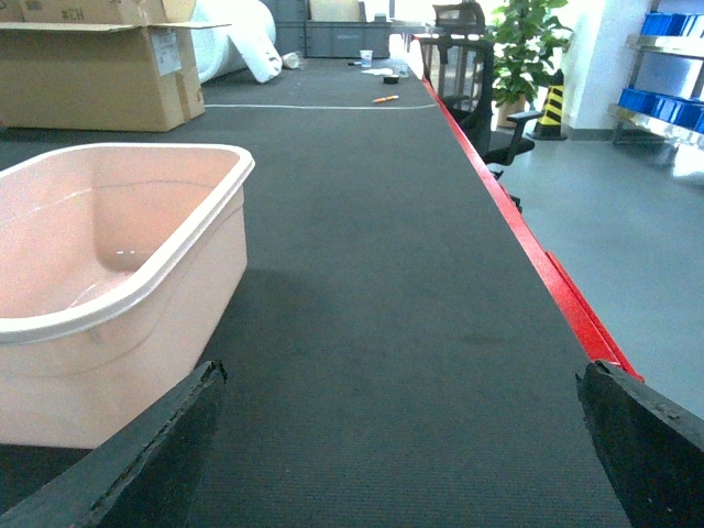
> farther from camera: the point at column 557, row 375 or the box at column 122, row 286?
The point at column 557, row 375.
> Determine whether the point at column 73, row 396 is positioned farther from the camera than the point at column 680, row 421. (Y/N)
Y.
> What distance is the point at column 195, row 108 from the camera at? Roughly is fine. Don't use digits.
One thousand two hundred ninety-nine millimetres.
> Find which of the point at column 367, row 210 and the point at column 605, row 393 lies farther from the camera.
The point at column 367, row 210.
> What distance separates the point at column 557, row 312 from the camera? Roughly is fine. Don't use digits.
Four hundred eighty-five millimetres.
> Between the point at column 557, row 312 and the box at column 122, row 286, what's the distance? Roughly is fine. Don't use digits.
Four hundred twenty-six millimetres.
